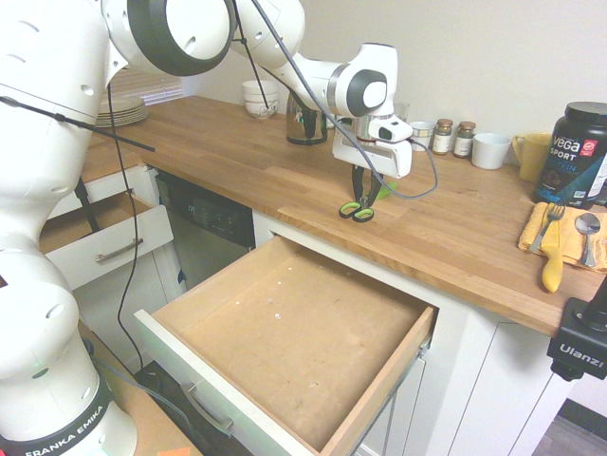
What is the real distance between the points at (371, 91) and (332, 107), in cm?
7.6
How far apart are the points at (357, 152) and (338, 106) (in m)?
0.17
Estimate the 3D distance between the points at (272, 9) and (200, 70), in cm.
15.4
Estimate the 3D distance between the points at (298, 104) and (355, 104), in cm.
14.1
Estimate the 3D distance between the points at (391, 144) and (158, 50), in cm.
51.2
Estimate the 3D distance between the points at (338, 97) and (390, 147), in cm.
16.3
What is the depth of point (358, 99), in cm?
65.7
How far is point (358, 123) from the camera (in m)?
0.77
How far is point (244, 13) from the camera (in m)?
0.44
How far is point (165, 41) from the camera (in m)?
0.33
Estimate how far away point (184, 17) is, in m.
0.33
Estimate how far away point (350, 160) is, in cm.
85.6
